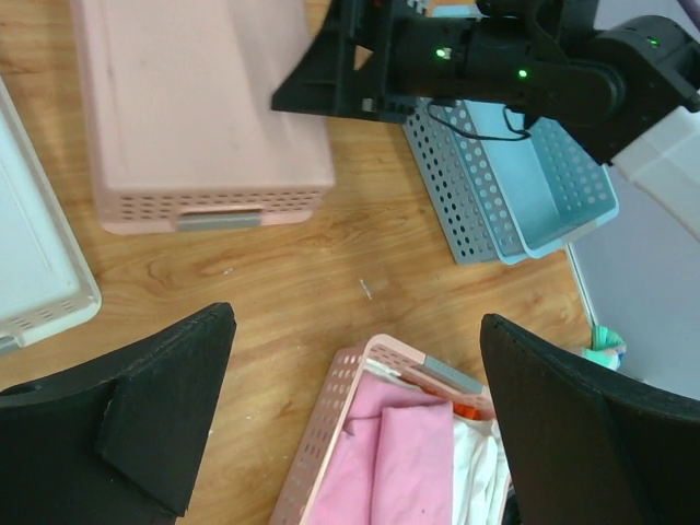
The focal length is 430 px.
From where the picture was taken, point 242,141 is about 0.36 m away.
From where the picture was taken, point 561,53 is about 0.25 m away.
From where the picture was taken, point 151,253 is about 0.39 m away.
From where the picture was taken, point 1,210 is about 0.28 m away.
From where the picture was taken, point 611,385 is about 0.08 m away.
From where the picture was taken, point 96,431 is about 0.07 m away.
